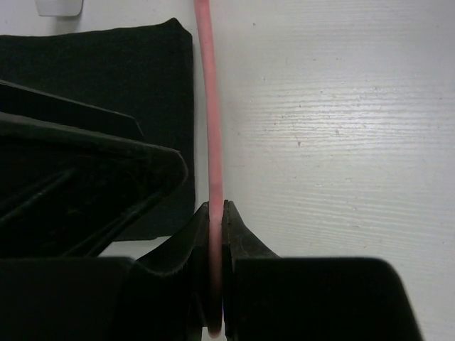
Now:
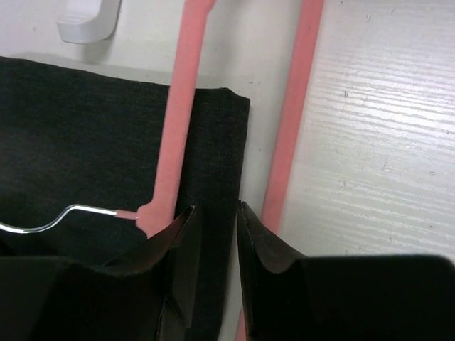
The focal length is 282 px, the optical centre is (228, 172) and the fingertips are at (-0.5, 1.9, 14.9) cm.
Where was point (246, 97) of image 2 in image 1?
[188, 33]
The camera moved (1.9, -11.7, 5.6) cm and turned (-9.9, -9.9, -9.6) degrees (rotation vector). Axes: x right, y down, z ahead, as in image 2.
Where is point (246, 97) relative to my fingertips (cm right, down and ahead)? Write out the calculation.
In image 1: (188, 33)
Lens distortion: small
Without the rotation = (188, 33) rotated by (9.9, 9.9, 9.6) degrees = (266, -35)
Disparity in y = -35 − 97 = -132 px
Pixels from centre = -35 − 172 = -207 px
Depth = (focal length × move down − pixels from centre × move ahead) / disparity = (282 × (-11.7) − (-207) × 5.6) / (-132) = (-3299.4 − (-1159.2)) / (-132) = -2140.2 / (-132) = 16.2 cm
Right of the camera = (x − centre x) × depth / focal length = (246 − 228) × 16.2 / 282 = 1.0 cm
Down from the camera = (y − centre y) × depth / focal length = (97 − 172) × 16.2 / 282 = -4.3 cm
Offset = (right, down, depth) − fingertips = (1.0, -4.3, 16.2) − (-0.5, 1.9, 14.9) = (1.5, -6.2, 1.3) cm
Between the fingers? no
